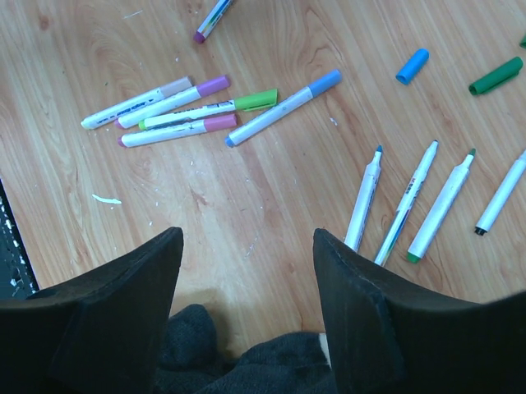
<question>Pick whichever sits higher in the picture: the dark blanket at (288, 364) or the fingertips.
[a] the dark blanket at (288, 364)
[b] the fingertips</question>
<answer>[b] the fingertips</answer>
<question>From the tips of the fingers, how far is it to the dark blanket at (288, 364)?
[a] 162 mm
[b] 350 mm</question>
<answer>[a] 162 mm</answer>
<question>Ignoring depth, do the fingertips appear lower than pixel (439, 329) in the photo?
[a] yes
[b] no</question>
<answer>[b] no</answer>
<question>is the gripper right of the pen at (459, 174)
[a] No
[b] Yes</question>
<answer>[a] No</answer>
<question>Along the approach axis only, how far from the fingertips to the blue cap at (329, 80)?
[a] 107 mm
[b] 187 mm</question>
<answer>[b] 187 mm</answer>
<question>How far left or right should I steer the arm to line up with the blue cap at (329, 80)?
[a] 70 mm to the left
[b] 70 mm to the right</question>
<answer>[b] 70 mm to the right</answer>
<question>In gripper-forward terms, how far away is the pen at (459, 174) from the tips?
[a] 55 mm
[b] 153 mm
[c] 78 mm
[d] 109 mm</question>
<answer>[d] 109 mm</answer>
